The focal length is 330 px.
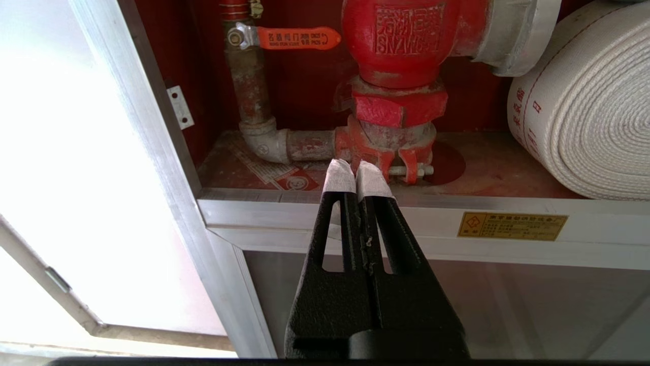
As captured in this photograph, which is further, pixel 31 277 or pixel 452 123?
pixel 31 277

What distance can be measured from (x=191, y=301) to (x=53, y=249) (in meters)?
0.36

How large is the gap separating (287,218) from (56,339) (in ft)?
4.15

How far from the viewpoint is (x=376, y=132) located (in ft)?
1.08

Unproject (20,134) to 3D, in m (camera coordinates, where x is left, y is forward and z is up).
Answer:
(0.560, 0.603, 0.090)

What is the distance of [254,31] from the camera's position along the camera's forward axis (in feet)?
0.95

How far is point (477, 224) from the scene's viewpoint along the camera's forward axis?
1.044 feet

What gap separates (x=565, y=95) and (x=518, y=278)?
19.8cm

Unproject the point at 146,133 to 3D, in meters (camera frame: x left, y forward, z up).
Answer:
(0.160, 0.294, 0.044)

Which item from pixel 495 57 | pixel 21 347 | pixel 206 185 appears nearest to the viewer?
pixel 495 57

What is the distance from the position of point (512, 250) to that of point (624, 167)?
0.12 metres

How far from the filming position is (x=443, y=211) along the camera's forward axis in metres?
0.31

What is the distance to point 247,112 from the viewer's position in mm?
351

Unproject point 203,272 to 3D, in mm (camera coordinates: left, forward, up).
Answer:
(158, 426, -114)

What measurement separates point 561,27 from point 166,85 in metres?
0.36

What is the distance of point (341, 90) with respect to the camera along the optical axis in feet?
1.38

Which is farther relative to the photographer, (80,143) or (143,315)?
(143,315)

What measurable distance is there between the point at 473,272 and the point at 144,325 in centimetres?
105.3

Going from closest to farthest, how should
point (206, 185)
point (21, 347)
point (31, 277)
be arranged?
point (206, 185) → point (31, 277) → point (21, 347)

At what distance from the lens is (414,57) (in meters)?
0.27

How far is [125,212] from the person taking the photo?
27.71 inches

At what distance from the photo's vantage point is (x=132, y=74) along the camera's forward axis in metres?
0.26

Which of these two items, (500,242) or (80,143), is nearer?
(500,242)
